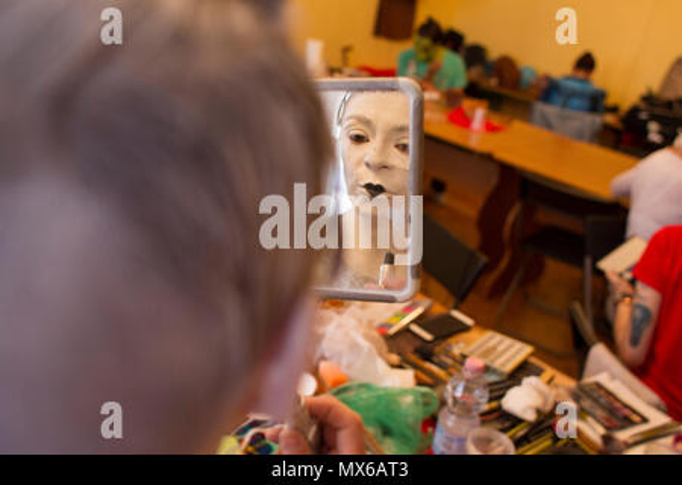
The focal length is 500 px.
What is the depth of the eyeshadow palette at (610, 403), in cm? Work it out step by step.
Edge pixels: (577, 385), (632, 427)
True span ≈ 14.2 cm
Span in pixels = √((632 − 577)² + (427 − 385)²) = 69 px
Depth = focal length × true span ÷ span in pixels = 500 × 14.2 ÷ 69 = 102.9 cm
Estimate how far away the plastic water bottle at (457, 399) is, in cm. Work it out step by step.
Edge pixels: (476, 357), (448, 454)
True span ≈ 19.3 cm
Span in pixels = √((476 − 448)² + (454 − 357)²) = 101 px
Depth = focal length × true span ÷ span in pixels = 500 × 19.3 ÷ 101 = 95.5 cm
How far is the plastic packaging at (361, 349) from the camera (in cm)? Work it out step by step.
Edge pixels: (320, 317), (415, 385)
True span ≈ 25.0 cm
Span in pixels = √((415 − 320)² + (385 − 317)²) = 117 px
Depth = focal length × true span ÷ span in pixels = 500 × 25.0 ÷ 117 = 106.8 cm
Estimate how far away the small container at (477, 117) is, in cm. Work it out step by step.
Edge pixels: (479, 107), (477, 131)
True span ≈ 14.5 cm
Span in pixels = √((479 − 477)² + (131 − 107)²) = 24 px
Depth = focal length × true span ÷ span in pixels = 500 × 14.5 ÷ 24 = 302.1 cm
